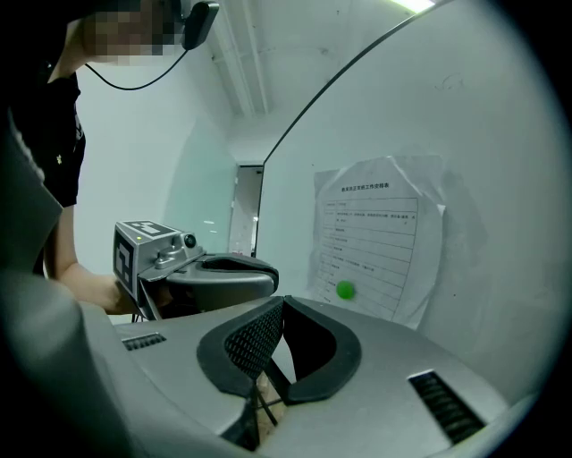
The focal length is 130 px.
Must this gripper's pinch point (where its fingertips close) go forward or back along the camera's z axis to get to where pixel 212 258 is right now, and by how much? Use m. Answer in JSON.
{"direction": "forward", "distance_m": 0.048}

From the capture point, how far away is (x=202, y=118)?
1060mm

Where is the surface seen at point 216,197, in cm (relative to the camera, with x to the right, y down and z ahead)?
(-77.1, -33.1, 137.7)

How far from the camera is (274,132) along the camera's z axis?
179.1 centimetres

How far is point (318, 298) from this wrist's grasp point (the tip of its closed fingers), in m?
0.17

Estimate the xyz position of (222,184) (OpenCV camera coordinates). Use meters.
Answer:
(-0.750, -0.494, 1.446)

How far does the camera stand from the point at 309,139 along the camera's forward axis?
33.1 centimetres

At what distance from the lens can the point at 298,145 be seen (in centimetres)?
38.4

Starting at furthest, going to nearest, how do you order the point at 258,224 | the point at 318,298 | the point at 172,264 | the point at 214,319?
the point at 258,224 > the point at 318,298 > the point at 172,264 > the point at 214,319

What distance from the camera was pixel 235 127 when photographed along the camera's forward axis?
1814 mm

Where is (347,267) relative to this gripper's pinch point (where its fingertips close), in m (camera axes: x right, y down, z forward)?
(0.103, 0.011, 0.091)

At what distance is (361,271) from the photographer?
17.4 cm

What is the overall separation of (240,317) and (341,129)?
13.08 inches

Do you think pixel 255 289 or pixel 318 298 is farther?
pixel 318 298

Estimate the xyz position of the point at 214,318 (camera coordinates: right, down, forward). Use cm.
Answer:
(-4.2, 5.4, 6.4)

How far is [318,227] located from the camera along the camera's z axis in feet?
0.86

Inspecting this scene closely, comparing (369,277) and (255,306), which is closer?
(255,306)

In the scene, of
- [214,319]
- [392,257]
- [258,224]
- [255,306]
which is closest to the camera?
[214,319]

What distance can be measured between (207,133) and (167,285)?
1664 mm

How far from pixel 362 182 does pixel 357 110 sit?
0.526 ft

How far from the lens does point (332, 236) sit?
229 millimetres

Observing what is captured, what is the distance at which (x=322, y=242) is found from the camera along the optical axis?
0.25 meters

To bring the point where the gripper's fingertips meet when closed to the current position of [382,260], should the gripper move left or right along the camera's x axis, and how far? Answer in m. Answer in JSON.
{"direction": "right", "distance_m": 0.131}

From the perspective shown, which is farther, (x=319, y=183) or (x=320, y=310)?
(x=319, y=183)

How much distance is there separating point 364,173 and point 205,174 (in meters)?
1.45

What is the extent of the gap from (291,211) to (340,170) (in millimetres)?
179

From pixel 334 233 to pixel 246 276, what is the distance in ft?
0.57
